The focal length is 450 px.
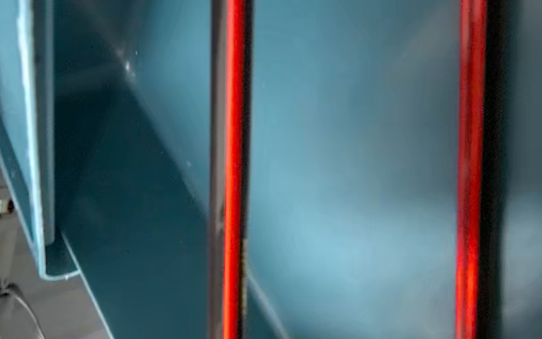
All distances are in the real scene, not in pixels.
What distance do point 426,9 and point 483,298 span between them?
0.064 m

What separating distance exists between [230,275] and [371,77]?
6.0 cm

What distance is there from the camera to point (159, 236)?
0.171 m

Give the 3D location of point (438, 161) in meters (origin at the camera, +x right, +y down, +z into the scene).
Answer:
(0.038, -0.001, 0.109)

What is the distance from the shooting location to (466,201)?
0.103m

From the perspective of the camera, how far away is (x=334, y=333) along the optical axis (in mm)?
152

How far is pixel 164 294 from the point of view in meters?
0.159

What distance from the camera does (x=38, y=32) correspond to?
0.089 m

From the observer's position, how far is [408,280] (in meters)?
0.125

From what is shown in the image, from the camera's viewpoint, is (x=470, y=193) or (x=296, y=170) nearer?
(x=470, y=193)

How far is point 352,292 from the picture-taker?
14.1 centimetres

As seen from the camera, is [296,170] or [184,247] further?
[184,247]

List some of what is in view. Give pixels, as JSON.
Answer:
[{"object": "red pencil", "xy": [230, 139]}]

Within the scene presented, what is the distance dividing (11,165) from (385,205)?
0.111m

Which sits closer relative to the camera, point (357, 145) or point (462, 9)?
point (462, 9)

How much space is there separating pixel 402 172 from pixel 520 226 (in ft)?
0.091

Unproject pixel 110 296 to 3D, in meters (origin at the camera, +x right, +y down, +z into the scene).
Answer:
(-0.057, 0.042, 0.151)

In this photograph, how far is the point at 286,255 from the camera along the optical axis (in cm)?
15.9
